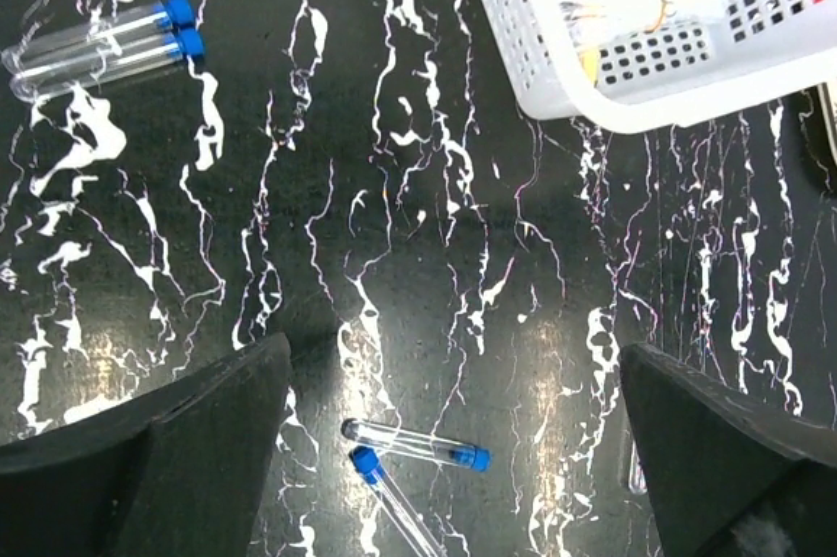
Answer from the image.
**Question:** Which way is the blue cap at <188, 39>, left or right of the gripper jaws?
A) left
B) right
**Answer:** A

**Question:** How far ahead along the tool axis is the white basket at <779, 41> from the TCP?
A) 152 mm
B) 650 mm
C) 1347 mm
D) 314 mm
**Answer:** D

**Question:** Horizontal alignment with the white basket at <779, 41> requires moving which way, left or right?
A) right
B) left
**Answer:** A

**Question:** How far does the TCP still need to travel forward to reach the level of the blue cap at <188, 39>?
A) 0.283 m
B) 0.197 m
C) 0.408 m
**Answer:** B

